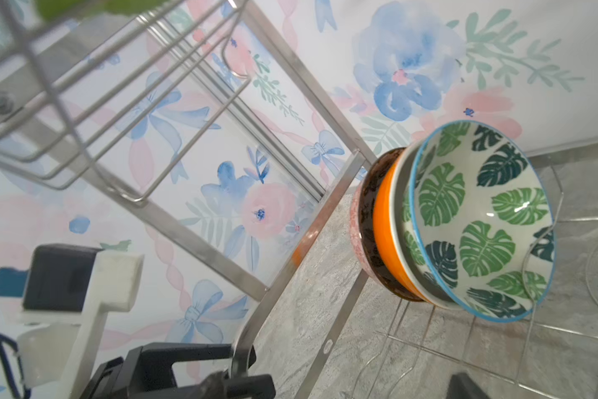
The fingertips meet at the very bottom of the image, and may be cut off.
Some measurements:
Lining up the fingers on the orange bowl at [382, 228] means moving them 3.1 centimetres right and 0.4 centimetres up.
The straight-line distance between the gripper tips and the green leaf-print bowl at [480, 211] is 19.0 centimetres.
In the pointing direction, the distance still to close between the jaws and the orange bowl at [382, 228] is 10.2 centimetres.
